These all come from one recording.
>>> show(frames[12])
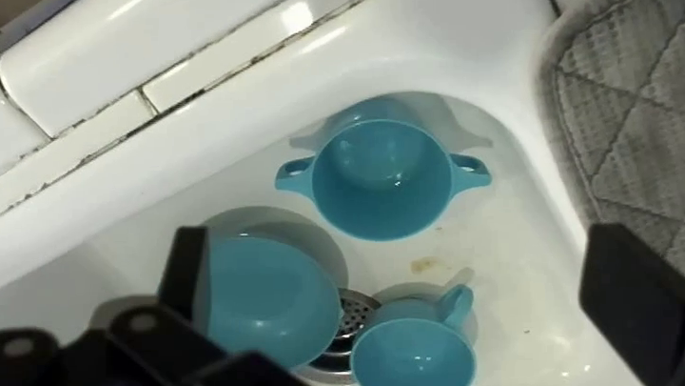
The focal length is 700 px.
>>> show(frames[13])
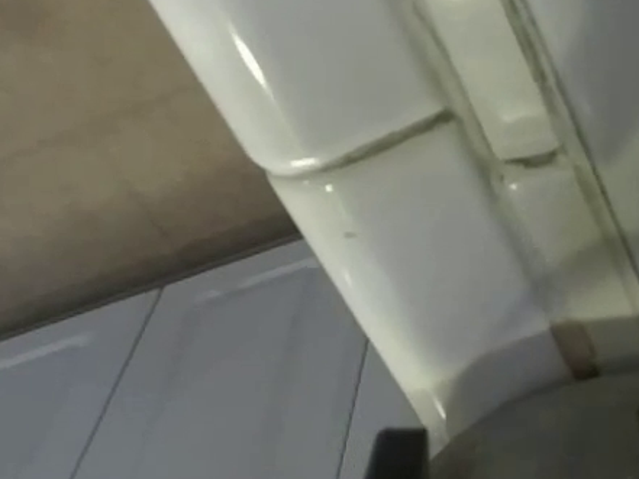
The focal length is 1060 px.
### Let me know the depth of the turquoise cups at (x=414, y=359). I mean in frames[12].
60 centimetres

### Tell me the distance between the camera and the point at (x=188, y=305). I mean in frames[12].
12 centimetres

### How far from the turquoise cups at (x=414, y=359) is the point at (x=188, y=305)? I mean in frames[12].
50 centimetres

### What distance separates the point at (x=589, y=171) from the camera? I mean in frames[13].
18 centimetres

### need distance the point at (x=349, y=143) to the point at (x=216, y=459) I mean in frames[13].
79 centimetres

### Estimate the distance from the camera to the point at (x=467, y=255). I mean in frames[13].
20 centimetres

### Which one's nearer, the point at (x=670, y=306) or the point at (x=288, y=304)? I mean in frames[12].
the point at (x=670, y=306)

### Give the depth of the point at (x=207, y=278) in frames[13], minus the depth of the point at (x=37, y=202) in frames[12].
95 centimetres

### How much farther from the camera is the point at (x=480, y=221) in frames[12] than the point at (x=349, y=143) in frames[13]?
38 centimetres

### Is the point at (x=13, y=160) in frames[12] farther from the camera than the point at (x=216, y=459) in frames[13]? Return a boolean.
false

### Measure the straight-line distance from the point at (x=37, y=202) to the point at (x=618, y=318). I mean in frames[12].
27 centimetres

